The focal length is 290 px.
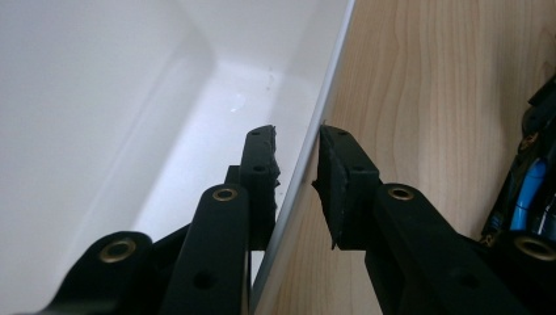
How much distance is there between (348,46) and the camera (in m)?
0.275

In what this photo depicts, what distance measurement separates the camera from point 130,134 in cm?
25.3

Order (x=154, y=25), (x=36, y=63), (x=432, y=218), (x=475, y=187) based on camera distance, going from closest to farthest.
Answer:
(x=432, y=218) < (x=36, y=63) < (x=475, y=187) < (x=154, y=25)

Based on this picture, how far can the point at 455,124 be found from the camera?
23.2 centimetres

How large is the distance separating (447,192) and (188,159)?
0.209m

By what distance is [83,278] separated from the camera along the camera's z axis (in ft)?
0.172

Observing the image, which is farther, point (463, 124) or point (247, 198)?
point (463, 124)

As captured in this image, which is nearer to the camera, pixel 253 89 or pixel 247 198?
pixel 247 198

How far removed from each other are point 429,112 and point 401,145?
4.0 centimetres

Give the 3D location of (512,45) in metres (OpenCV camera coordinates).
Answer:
(0.212, -0.102, 0.256)

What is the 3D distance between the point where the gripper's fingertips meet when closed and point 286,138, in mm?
138

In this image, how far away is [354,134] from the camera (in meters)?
0.238

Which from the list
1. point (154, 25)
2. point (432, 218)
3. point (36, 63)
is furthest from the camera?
point (154, 25)

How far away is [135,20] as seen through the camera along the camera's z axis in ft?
0.764

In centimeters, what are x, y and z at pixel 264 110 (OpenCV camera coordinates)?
(-1.3, -4.3, 26.1)

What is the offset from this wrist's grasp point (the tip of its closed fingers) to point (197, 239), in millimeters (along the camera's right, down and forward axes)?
(-27, 15, -52)

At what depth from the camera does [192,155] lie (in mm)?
248

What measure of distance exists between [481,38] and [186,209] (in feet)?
1.003

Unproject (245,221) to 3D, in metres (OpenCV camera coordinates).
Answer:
(-0.007, 0.015, 0.066)

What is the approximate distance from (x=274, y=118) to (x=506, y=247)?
21.0cm

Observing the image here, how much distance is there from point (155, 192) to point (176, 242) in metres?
0.184

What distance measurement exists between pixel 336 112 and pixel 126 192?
191mm

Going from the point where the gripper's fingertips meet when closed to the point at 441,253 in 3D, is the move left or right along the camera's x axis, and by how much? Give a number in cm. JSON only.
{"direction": "right", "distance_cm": 2.3}

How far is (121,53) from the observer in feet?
0.761

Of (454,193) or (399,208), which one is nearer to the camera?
(399,208)

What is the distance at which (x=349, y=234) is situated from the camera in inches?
3.34

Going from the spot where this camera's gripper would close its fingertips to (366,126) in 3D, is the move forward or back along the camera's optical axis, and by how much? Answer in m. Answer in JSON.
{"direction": "forward", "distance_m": 0.128}
